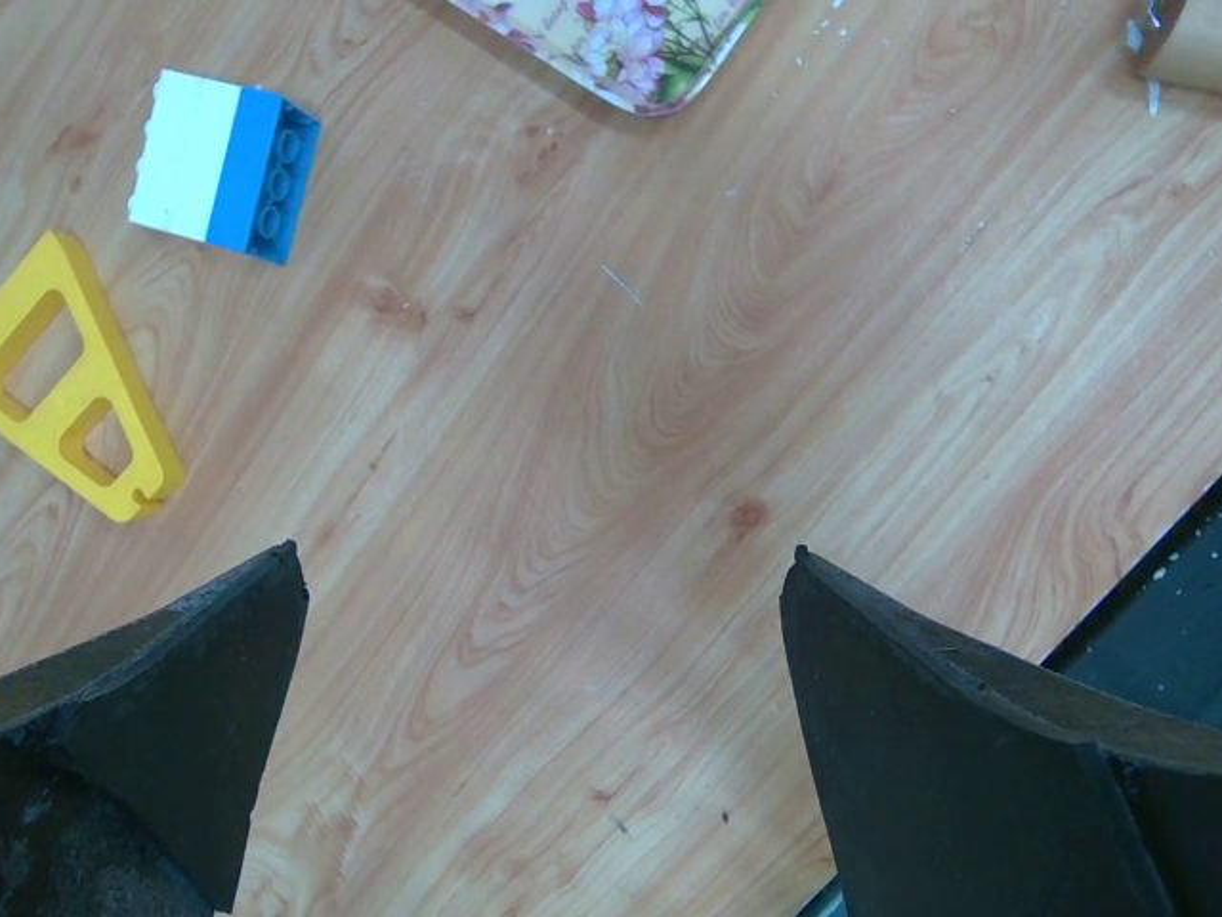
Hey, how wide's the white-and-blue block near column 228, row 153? Roughly 0.065 m.
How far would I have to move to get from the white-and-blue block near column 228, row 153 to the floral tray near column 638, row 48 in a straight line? Roughly 0.168 m.
